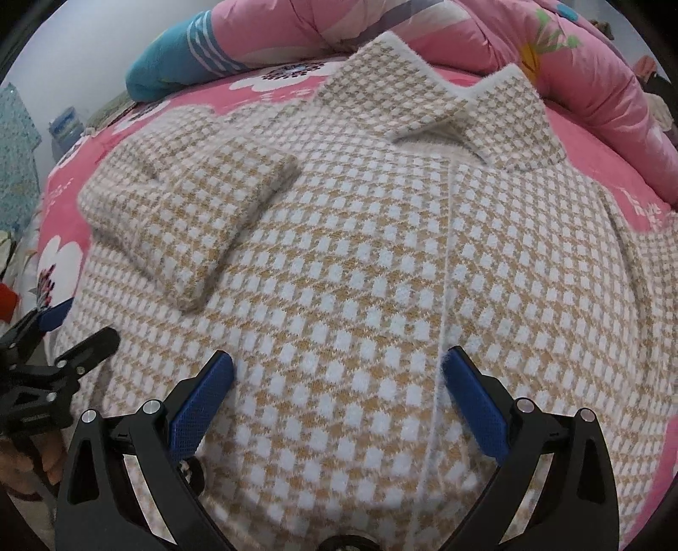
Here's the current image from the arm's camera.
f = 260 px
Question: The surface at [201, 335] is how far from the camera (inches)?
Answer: The depth is 4.6in.

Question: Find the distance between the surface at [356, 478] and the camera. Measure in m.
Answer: Roughly 0.075m.

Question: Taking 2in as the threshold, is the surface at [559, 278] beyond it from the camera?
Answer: Yes

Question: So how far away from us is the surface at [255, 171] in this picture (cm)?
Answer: It's 15.0cm away.

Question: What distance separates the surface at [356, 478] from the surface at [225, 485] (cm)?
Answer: The distance is about 5.6cm.

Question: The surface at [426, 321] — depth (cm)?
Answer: It's roughly 10.8cm from the lens.

